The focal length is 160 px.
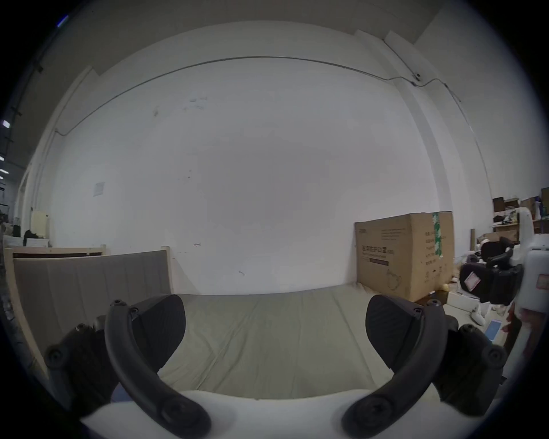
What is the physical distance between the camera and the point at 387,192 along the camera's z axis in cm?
130.6

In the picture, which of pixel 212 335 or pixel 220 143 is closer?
pixel 212 335

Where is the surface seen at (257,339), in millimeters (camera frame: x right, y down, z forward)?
(-70, 488, 547)

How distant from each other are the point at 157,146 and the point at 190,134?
0.371m

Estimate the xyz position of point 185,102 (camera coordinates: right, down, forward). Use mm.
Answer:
(-953, -1261, 1272)

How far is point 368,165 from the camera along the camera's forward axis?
1.317 meters

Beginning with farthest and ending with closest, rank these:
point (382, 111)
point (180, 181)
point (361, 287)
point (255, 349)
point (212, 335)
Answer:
point (382, 111) → point (180, 181) → point (361, 287) → point (212, 335) → point (255, 349)

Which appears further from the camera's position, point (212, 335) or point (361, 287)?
point (361, 287)

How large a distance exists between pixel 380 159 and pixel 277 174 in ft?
3.472

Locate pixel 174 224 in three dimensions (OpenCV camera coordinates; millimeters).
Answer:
(-801, 34, 1150)

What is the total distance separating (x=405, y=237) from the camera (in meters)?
0.689

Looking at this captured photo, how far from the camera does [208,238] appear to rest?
3.819 feet

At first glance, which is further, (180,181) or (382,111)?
(382,111)

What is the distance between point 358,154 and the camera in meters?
1.320

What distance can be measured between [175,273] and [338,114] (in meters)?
2.096

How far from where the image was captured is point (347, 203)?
1272mm

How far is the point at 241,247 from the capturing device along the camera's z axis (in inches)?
46.36

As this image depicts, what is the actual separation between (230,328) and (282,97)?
1910 mm

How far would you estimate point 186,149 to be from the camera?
1220mm

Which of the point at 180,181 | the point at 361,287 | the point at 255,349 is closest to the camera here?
the point at 255,349

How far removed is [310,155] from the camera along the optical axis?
1292 mm

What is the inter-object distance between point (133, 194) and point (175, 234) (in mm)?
637

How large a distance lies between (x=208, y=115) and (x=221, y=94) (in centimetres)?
30.8
